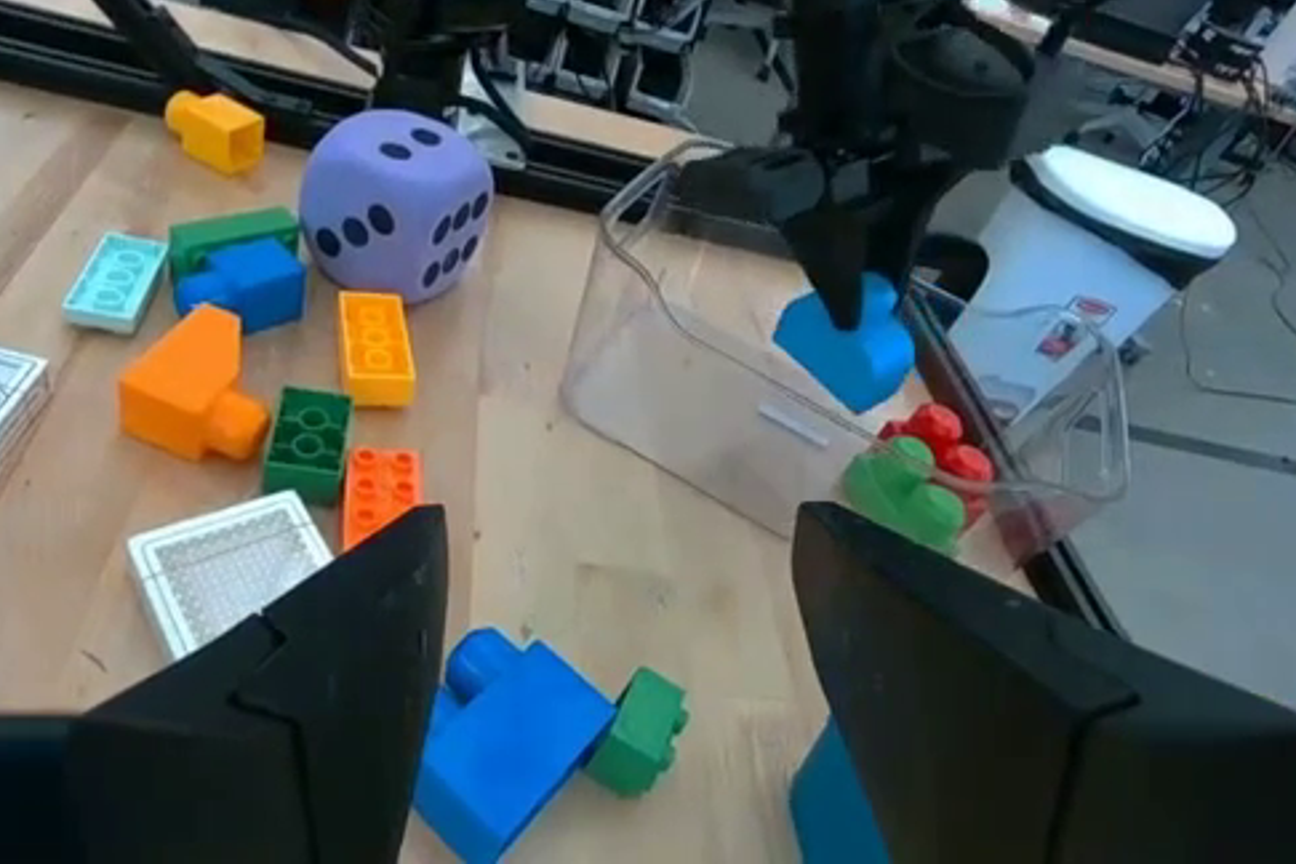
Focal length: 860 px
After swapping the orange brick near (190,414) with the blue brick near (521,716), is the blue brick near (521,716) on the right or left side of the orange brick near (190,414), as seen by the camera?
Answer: Left.
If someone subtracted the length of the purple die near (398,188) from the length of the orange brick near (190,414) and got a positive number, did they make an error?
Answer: Yes.
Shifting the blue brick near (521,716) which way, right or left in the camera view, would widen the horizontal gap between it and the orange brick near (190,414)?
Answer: Right.
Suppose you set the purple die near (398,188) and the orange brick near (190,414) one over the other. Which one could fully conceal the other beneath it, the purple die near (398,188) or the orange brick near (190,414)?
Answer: The purple die.
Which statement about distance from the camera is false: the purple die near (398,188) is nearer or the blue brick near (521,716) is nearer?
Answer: The purple die is nearer.
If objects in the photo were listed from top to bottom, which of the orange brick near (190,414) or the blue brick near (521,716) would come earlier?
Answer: The orange brick.
